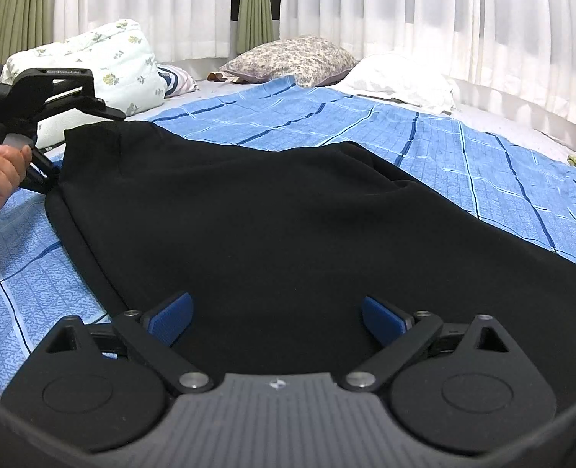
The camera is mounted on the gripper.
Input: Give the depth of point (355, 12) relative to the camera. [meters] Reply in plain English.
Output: The estimated depth of point (355, 12) from the camera is 1.245 m.
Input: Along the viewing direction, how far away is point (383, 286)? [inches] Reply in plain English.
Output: The depth of point (383, 286) is 5.8 in.
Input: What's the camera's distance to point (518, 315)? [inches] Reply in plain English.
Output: From where the picture was taken, point (518, 315) is about 4.8 in away.
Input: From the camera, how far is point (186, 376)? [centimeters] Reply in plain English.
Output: The estimated depth of point (186, 376) from the camera is 5.7 cm.
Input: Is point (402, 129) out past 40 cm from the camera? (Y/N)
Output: Y
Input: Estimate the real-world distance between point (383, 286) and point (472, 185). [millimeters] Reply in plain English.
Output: The distance from point (383, 286) to point (472, 185) is 251 mm.
